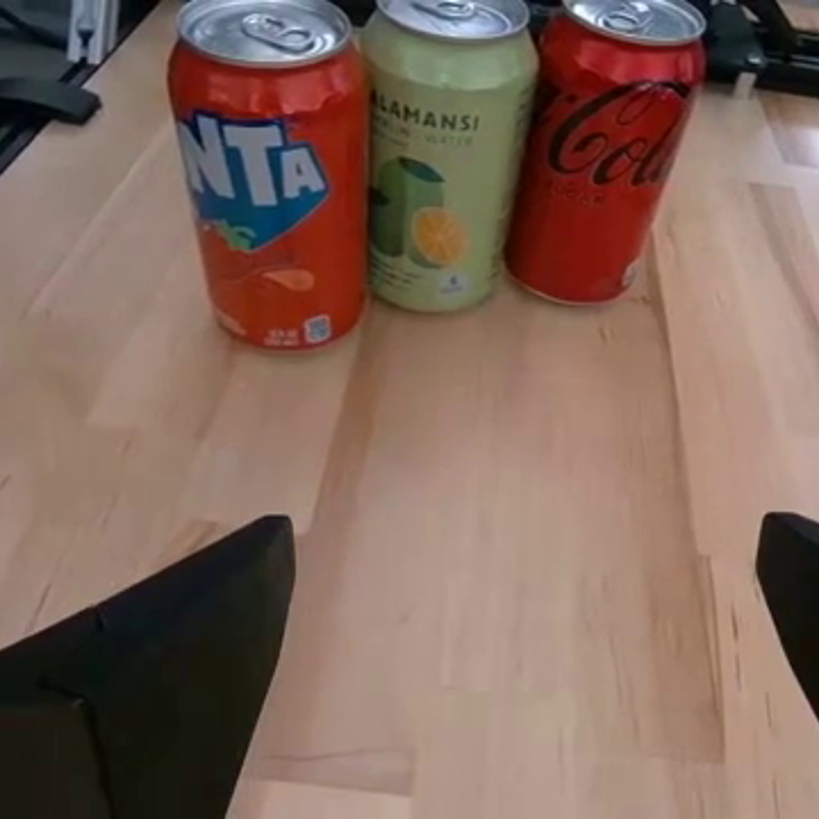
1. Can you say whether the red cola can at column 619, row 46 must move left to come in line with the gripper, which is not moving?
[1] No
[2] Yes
2
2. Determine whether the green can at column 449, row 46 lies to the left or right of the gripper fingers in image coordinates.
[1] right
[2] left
2
